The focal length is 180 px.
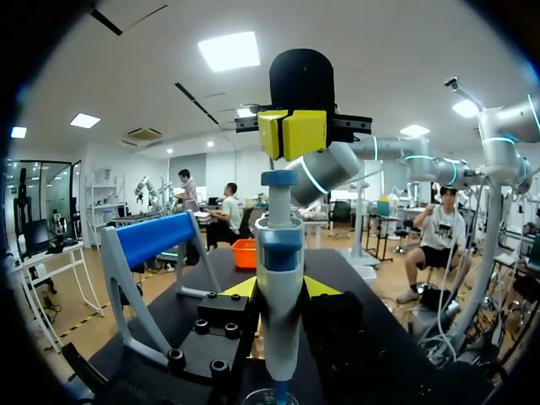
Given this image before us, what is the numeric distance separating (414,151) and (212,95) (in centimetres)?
279.6

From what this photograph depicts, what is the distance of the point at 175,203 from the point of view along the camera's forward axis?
10.109 ft

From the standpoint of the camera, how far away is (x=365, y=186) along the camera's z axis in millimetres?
2328

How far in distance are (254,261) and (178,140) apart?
14.488 ft

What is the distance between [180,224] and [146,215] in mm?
3170

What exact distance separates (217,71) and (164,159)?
525.7cm

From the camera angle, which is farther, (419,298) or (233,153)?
(233,153)

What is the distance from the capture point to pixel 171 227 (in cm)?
35.1

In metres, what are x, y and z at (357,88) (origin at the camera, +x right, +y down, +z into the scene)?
(1.159, -1.826, 2.008)

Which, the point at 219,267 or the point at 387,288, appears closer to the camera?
the point at 219,267

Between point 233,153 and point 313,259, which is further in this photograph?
point 233,153

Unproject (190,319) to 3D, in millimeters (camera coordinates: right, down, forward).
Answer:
(-230, 280, 362)

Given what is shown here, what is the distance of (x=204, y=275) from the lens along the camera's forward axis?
0.633 m

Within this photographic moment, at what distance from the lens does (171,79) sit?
5.016 ft

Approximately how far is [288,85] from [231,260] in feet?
2.599

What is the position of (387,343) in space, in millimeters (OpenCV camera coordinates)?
(236, 288, 254)

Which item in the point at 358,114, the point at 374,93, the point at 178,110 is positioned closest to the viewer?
the point at 374,93

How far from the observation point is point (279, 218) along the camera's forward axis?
9.2 cm

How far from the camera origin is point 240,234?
264.9 centimetres

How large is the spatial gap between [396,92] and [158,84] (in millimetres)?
3434

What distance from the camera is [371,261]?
2315 millimetres

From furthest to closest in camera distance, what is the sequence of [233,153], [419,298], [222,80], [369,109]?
[233,153] → [369,109] → [222,80] → [419,298]

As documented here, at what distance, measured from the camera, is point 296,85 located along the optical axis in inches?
5.70
